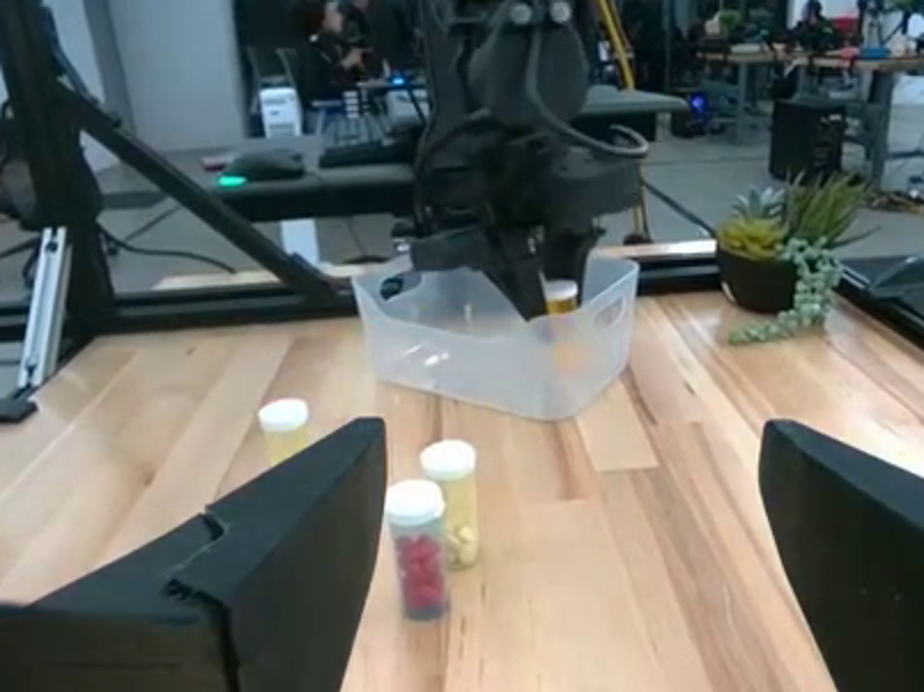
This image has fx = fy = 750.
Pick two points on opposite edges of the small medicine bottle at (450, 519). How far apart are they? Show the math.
True size: about 7.0 cm
Edge pixels: (447, 440), (453, 568)
Size in the image = sqrt((453 - 447)^2 + (568 - 440)^2) = 128 px
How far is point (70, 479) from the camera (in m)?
0.482
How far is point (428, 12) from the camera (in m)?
0.488
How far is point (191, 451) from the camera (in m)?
0.506
